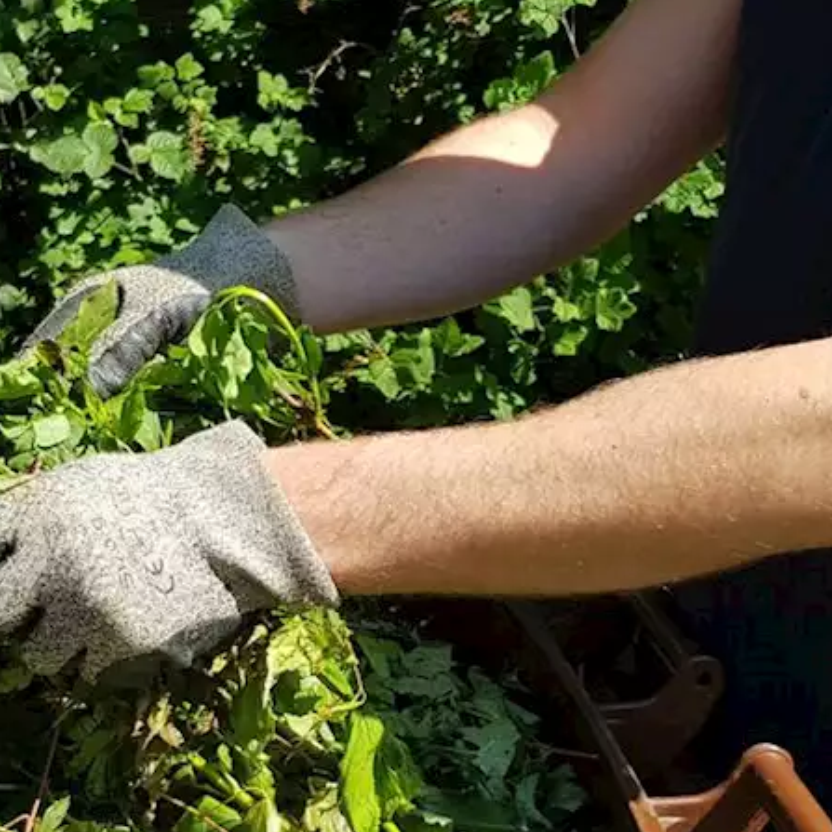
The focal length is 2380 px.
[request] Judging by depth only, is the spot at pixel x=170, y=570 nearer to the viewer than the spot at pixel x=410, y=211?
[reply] Yes
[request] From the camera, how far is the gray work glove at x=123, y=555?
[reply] Approximately 93.7 centimeters
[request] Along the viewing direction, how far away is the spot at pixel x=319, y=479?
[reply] Approximately 98.1 centimeters
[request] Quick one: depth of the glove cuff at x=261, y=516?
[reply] Approximately 96.5 centimeters
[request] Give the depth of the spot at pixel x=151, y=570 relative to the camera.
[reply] Approximately 93.9 centimeters
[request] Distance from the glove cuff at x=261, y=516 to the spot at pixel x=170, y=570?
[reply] Approximately 4.8 centimeters
